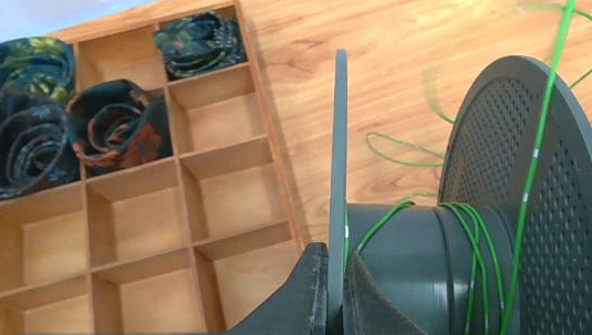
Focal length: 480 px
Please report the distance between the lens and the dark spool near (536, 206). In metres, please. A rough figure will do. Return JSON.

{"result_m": 0.14}

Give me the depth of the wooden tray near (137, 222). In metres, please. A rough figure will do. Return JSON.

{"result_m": 0.46}

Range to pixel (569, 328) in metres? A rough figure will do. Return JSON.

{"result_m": 0.12}

